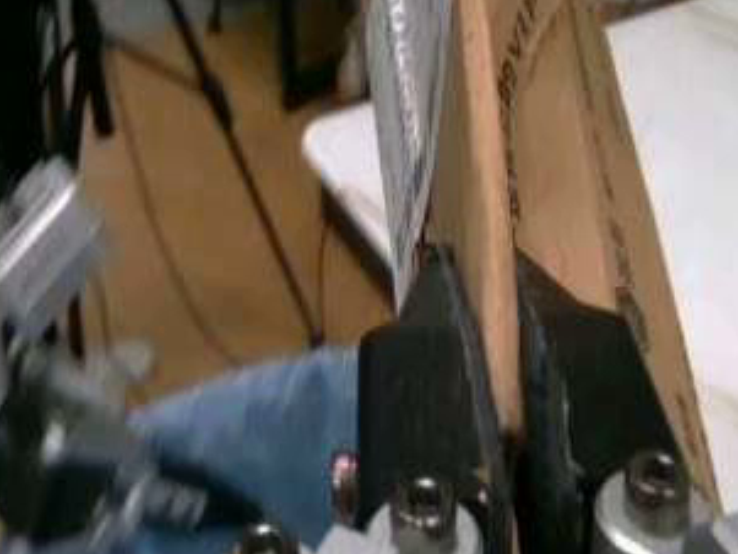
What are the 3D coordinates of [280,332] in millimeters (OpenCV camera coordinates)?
(-183, 86, 1677)

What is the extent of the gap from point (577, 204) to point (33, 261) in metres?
0.27

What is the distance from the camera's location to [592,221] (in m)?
0.17

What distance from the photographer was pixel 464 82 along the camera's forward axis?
13.5 cm

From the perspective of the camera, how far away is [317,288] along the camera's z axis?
175.9 cm

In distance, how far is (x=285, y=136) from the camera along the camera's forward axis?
86.04 inches

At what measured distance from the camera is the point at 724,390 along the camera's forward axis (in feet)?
1.29

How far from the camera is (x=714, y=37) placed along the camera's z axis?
674 millimetres

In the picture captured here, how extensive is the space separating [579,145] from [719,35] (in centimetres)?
57.0

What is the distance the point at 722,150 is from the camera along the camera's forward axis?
550mm

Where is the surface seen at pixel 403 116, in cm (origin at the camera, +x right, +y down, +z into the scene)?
(0.8, -2.7, 17.8)

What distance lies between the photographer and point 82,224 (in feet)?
1.21

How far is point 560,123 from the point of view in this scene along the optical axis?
7.21 inches

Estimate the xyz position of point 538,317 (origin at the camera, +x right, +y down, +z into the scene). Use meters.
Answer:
(0.026, 0.005, 0.121)
